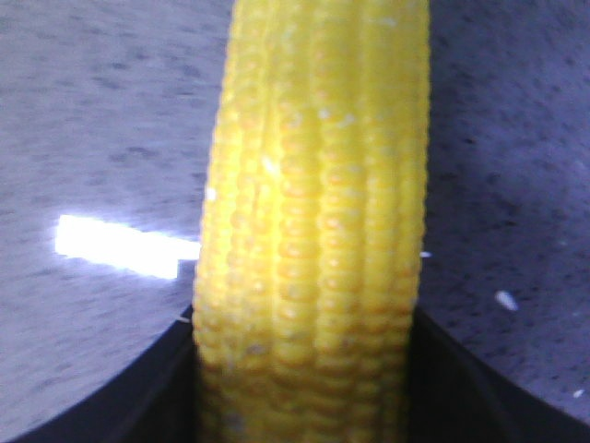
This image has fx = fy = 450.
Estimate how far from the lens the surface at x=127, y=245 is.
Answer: 157 millimeters
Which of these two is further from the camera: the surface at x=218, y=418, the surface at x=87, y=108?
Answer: the surface at x=87, y=108
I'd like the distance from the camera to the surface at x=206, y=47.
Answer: 147 millimeters
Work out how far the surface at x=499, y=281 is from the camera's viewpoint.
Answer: 152 millimeters
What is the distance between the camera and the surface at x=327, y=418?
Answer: 80 millimeters
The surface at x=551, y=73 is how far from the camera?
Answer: 143 millimeters
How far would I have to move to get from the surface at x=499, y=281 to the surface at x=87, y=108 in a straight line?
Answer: 148 millimeters
